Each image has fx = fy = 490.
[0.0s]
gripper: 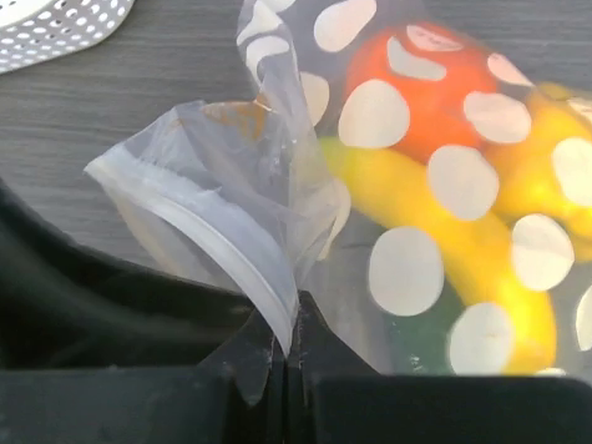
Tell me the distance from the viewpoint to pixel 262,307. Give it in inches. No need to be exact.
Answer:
5 in
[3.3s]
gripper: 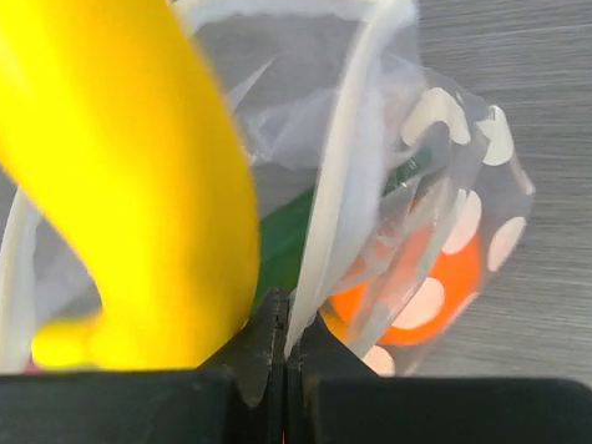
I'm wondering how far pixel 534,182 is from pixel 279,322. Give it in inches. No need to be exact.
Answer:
9 in
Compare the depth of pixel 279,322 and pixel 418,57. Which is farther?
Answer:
pixel 418,57
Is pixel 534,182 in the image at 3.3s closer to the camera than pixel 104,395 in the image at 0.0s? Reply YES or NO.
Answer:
NO
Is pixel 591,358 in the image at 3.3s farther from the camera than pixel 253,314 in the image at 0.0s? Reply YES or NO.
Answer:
YES
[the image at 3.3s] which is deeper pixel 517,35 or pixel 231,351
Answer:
pixel 517,35
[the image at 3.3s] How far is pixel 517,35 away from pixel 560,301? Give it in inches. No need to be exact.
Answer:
6 in
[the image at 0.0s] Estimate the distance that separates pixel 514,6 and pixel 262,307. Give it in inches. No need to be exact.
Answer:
11 in
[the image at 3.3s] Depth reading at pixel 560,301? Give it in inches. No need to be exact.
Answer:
10 in
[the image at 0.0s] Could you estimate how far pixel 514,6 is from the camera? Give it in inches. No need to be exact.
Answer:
12 in
